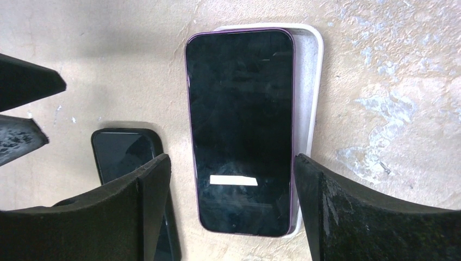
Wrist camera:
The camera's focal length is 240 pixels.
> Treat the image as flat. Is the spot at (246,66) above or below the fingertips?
Above.
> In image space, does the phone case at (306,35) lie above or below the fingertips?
Above.
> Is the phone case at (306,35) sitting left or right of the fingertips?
Right.
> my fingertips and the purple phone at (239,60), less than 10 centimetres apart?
Yes.
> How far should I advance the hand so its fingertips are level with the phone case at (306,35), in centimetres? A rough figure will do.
Approximately 6 centimetres.
